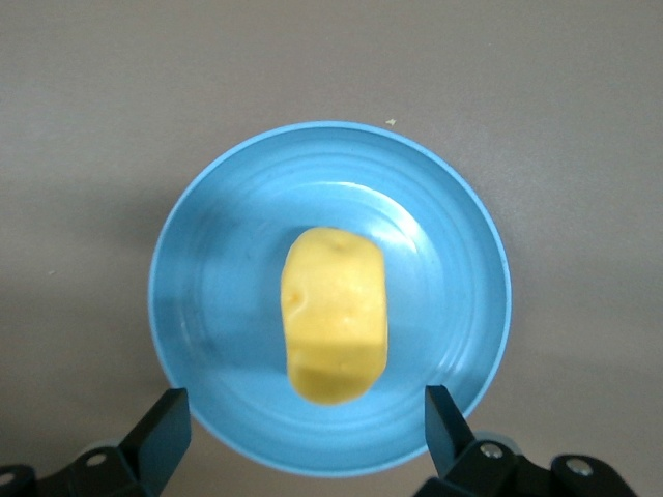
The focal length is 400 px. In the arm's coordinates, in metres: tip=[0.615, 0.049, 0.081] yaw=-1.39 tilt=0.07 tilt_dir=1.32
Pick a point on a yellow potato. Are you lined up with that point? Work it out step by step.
Yellow potato: at (333, 279)
Spot straight below the gripper: (315, 366)
Offset right in the picture ~ 0.009 m
Offset up in the picture ~ 0.043 m
Picture right, in the arm's axes = (cos(yaw), sin(yaw)) = (cos(-1.39), sin(-1.39)) = (0.180, -0.984)
Picture up, in the arm's axes = (-sin(yaw), cos(yaw)) = (0.984, 0.180)
Move = offset right * picture right + offset up * picture up = 0.009 * (0.180, -0.984) + 0.043 * (0.984, 0.180) = (0.044, -0.001) m
New position = tip + move = (0.615, 0.049) + (0.044, -0.001) = (0.659, 0.048) m
Distance to move = sqrt(0.044**2 + (-0.001)**2) = 0.044 m
Lined up (within 0.02 m)? 0.044 >= 0.02, so no
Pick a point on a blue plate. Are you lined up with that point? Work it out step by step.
Blue plate: at (357, 178)
Spot straight below the gripper: (315, 366)
Offset right in the picture ~ 0.021 m
Offset up in the picture ~ 0.095 m
Picture right, in the arm's axes = (cos(yaw), sin(yaw)) = (cos(-1.39), sin(-1.39)) = (0.180, -0.984)
Picture up, in the arm's axes = (-sin(yaw), cos(yaw)) = (0.984, 0.180)
Move = offset right * picture right + offset up * picture up = 0.021 * (0.180, -0.984) + 0.095 * (0.984, 0.180) = (0.097, -0.004) m
New position = tip + move = (0.615, 0.049) + (0.097, -0.004) = (0.712, 0.045) m
Distance to move = sqrt(0.097**2 + (-0.004)**2) = 0.097 m
Lined up (within 0.02 m)? 0.097 >= 0.02, so no
